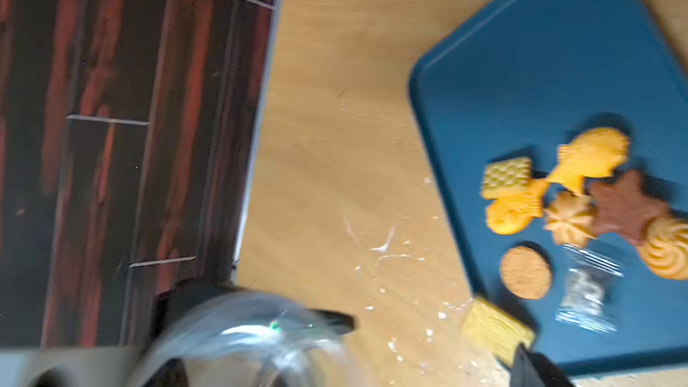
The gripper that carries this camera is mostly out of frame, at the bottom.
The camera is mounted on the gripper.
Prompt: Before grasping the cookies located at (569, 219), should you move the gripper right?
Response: yes

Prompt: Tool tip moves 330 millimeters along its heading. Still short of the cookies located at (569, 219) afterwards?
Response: no

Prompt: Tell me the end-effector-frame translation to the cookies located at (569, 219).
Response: right: 178 millimeters, down: 118 millimeters, forward: 216 millimeters

